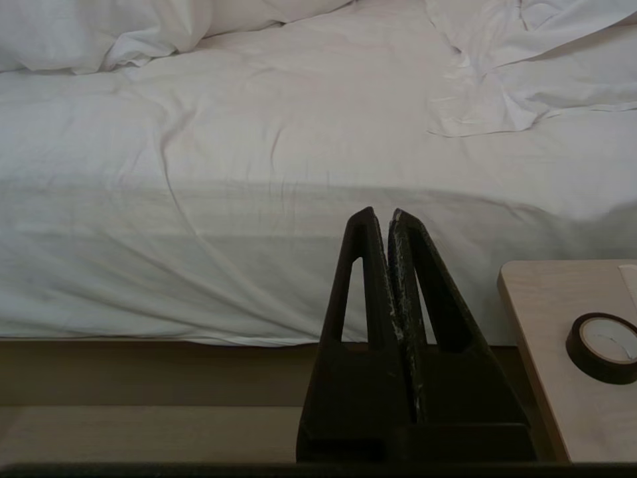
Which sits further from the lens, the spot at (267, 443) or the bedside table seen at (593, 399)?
spot at (267, 443)
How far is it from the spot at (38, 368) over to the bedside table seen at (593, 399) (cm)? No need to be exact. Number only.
88
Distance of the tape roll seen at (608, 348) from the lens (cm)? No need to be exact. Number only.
31
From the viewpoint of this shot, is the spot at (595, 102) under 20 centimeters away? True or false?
false
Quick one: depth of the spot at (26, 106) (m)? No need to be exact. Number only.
0.58
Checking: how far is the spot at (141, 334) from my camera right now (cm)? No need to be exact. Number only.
59
